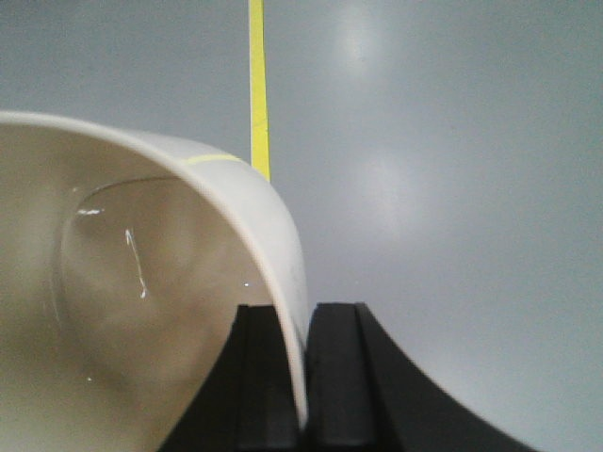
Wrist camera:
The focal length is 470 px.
(1) What's the range from the camera to point <237, 212>? Roughly is fine.
Solution: 11 centimeters.
(2) What's the range from the camera to point <426, 54>? Roughly is fine.
Solution: 148 centimeters.
(3) What's the range from the camera to the smooth grey floor seen at <452, 188>? Roughly is fine.
Solution: 139 centimeters.
